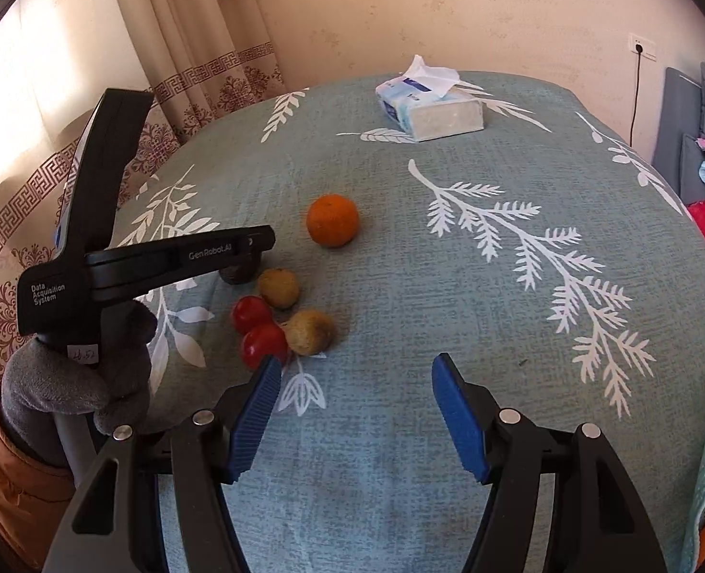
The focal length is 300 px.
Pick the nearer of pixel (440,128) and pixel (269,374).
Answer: Pixel (269,374).
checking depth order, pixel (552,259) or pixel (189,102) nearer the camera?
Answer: Pixel (552,259).
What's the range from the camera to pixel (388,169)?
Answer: 26.7 cm.
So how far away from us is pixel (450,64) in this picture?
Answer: 80.2 cm.
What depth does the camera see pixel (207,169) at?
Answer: 38.7 cm.
